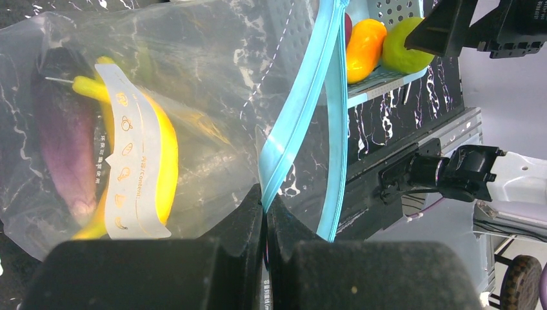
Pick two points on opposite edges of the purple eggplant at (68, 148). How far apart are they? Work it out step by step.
True size ~ 16.2 cm
Edge pixels: (57, 47), (76, 221)
Size in pixels = sqrt((76 - 57)**2 + (221 - 47)**2) = 175 px
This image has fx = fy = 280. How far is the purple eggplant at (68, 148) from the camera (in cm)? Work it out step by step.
Depth = focal length * true size / size in pixels = 280 * 16.2 / 175 = 25.9 cm
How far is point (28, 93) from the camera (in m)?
0.247
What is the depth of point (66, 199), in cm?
26.1
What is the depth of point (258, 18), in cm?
35.6
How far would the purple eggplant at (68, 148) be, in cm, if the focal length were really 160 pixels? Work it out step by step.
Depth = focal length * true size / size in pixels = 160 * 16.2 / 175 = 14.8 cm
